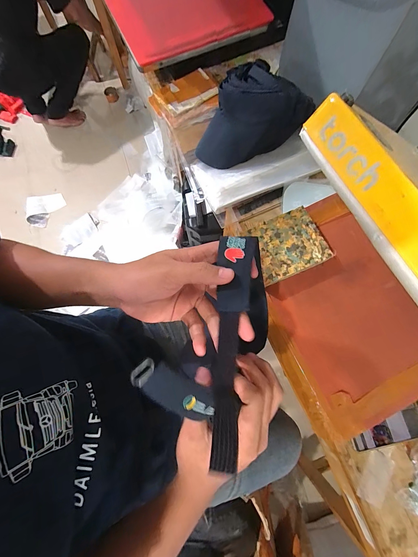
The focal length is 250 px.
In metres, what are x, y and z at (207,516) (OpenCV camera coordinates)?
(-0.006, 0.771, 0.809)

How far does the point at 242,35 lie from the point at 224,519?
144.5 centimetres

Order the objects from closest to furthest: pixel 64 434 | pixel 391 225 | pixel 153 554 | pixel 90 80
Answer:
pixel 391 225, pixel 64 434, pixel 153 554, pixel 90 80

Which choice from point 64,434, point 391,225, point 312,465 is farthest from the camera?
point 312,465

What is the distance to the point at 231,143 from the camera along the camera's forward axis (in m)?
0.597

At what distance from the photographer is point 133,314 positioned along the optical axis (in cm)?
28.9

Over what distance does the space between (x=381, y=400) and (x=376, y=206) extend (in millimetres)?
359

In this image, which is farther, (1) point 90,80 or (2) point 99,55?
(2) point 99,55

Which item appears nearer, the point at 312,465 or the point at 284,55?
the point at 284,55

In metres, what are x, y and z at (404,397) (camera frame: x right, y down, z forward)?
(0.321, 0.196, 0.410)

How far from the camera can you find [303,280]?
46.0cm

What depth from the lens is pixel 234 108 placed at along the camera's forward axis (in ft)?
1.834

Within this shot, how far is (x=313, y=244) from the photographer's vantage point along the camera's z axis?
17.60 inches

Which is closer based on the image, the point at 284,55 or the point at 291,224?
the point at 291,224

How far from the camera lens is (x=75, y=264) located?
1.024ft

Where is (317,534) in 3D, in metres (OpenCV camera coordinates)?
(0.423, 1.003, 0.975)

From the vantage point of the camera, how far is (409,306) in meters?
0.437

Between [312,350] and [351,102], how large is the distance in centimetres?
35.3

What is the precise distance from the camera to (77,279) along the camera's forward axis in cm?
30.0

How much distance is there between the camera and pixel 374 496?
48.9 centimetres

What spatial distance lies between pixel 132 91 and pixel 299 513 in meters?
2.347

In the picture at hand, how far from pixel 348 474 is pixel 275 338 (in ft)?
1.087

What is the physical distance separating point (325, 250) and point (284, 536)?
0.957m
